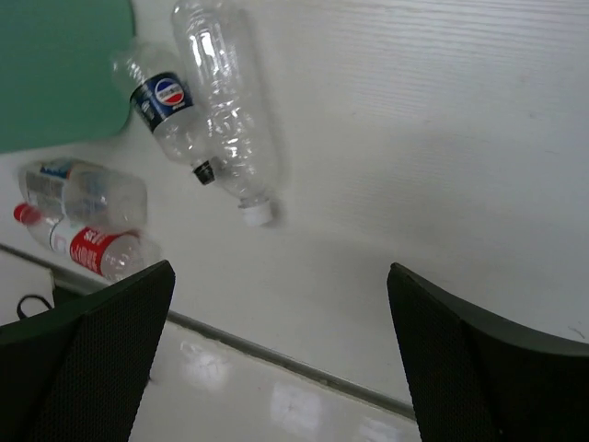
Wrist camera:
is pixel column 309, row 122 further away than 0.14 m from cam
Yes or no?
Yes
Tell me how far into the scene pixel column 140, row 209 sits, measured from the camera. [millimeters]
460 mm
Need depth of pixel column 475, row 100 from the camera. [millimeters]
287 mm
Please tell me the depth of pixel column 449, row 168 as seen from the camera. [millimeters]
309 mm
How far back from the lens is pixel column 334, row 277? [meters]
0.387 m
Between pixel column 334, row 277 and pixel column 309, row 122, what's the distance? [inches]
6.4 in
